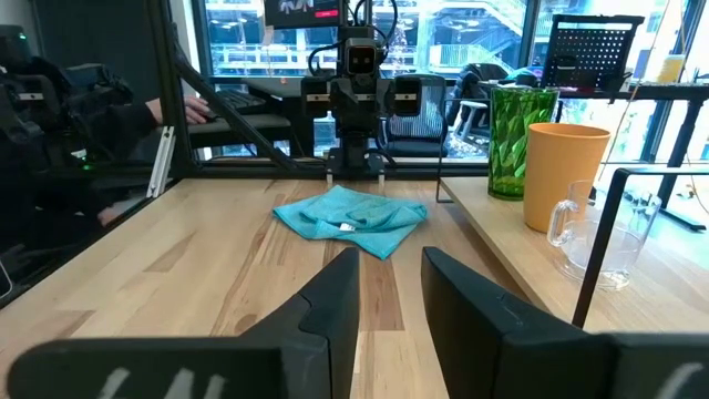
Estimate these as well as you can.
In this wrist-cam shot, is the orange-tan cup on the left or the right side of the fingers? Right
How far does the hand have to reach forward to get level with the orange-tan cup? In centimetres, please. Approx. 29 cm
